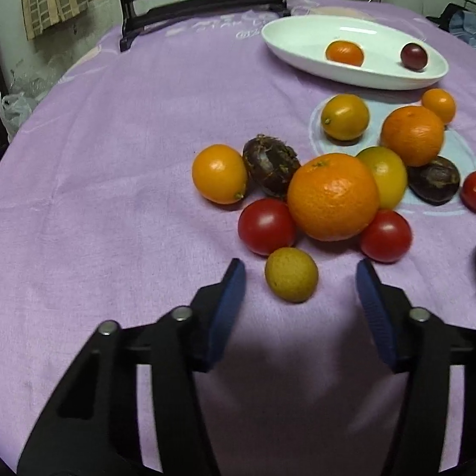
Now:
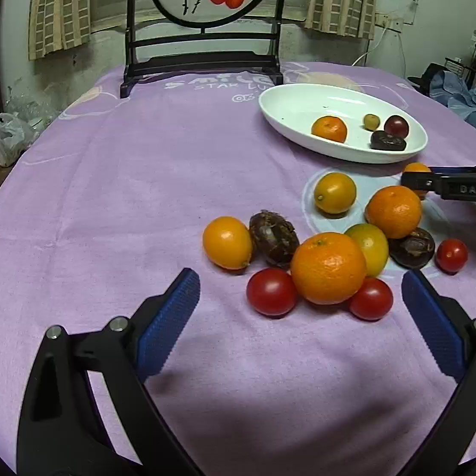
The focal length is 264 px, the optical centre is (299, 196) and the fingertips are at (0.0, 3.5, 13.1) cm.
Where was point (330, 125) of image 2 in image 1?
[341, 49]
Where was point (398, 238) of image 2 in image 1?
[418, 166]
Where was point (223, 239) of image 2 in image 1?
[213, 170]
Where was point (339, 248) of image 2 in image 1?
[343, 170]
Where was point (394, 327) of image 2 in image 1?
[413, 272]
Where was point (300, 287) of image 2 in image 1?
[298, 219]
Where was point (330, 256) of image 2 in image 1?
[332, 179]
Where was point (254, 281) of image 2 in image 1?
[246, 214]
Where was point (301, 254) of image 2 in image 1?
[298, 178]
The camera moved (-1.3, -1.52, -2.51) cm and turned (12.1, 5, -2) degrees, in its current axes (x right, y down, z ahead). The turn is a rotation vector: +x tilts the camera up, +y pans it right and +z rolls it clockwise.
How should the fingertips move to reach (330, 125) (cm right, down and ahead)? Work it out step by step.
In image 1: (341, 49)
Lens distortion: too large to triangulate
Depth: about 29.7 cm
Right of the camera: about 3.6 cm
Down from the camera: about -8.2 cm
Offset = (right, down, depth) - fingertips = (3.6, -8.2, 29.7) - (0.0, 3.5, 13.1) = (3.6, -11.7, 16.6) cm
Between the fingers? no
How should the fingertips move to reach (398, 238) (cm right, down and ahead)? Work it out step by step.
In image 1: (418, 166)
Lens distortion: too large to triangulate
Depth: about 19.6 cm
Right of the camera: about 7.8 cm
Down from the camera: about 3.3 cm
Offset = (right, down, depth) - fingertips = (7.8, 3.3, 19.6) - (0.0, 3.5, 13.1) = (7.8, -0.2, 6.5) cm
Between the fingers? no
